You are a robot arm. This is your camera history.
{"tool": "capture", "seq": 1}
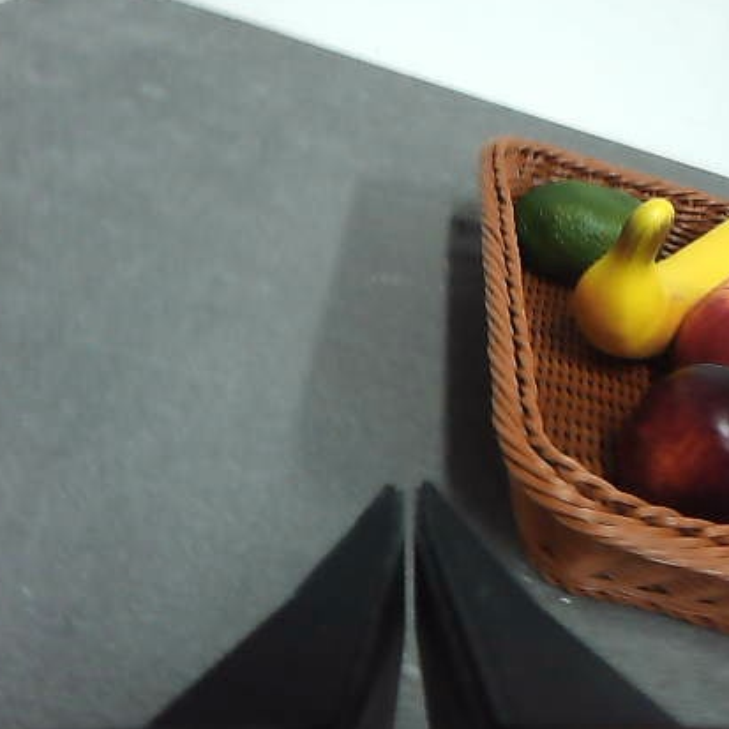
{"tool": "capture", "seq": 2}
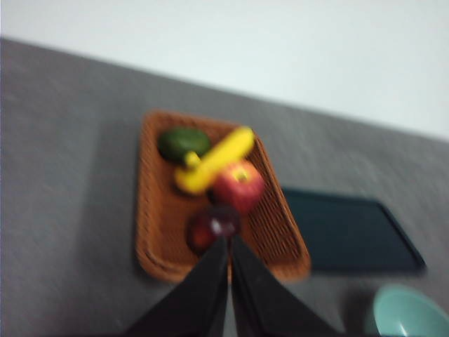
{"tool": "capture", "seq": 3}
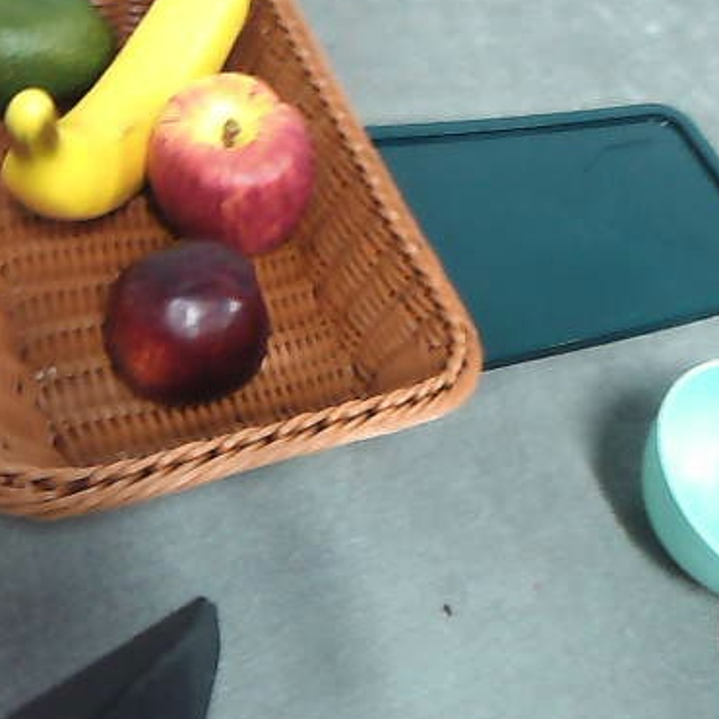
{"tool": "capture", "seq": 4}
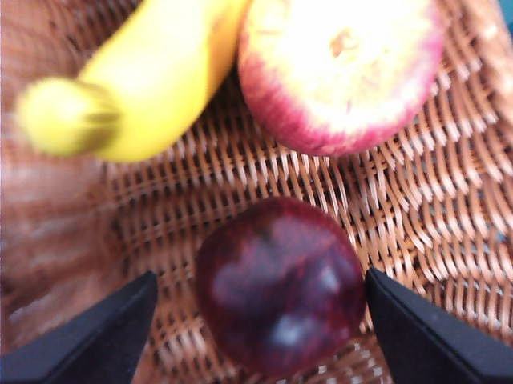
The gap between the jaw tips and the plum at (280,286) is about 1.7 centimeters.
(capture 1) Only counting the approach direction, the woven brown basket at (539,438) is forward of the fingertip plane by 10.2 centimeters.
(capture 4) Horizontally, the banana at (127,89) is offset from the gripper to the left.
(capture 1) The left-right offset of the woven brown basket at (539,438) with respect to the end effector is 3.7 centimeters to the right.
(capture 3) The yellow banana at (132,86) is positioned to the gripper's left.
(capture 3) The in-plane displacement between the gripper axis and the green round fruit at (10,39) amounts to 20.0 centimeters to the left and 8.6 centimeters up.
